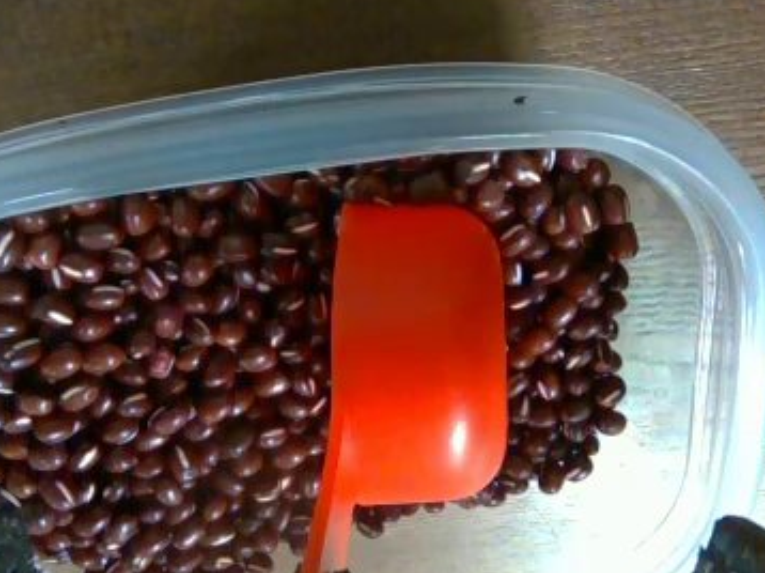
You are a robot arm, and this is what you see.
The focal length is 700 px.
Is the scoop at 419,385 less than 2.1 in from where the fingers end?
yes
